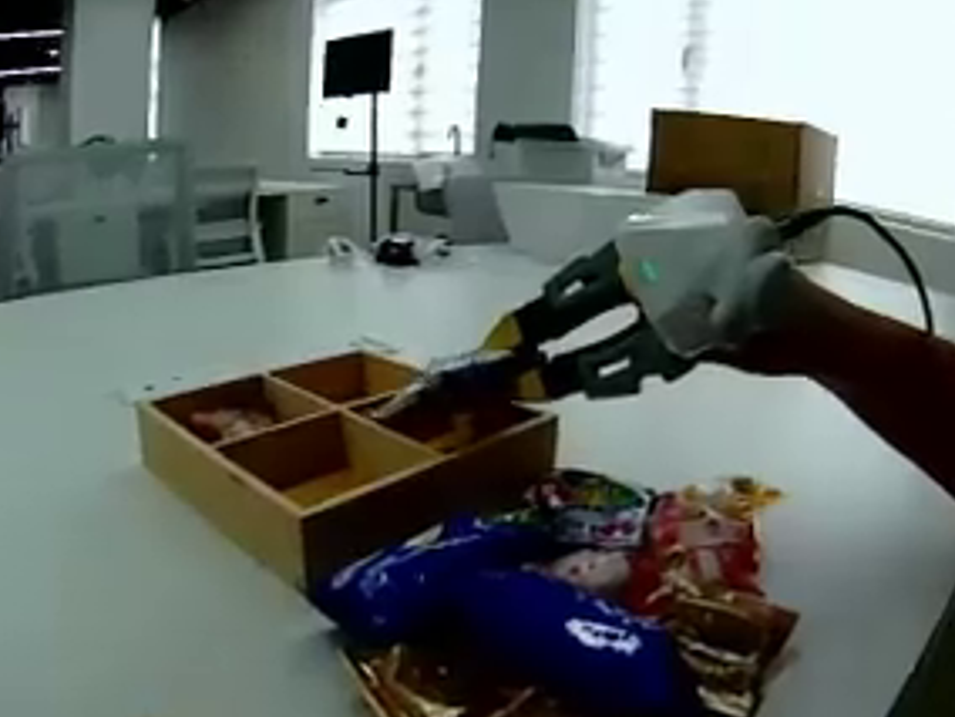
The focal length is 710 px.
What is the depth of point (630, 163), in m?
2.78
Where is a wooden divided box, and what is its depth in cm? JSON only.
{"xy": [314, 513], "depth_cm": 32.5}
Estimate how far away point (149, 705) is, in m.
0.25
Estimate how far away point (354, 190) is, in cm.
387.2
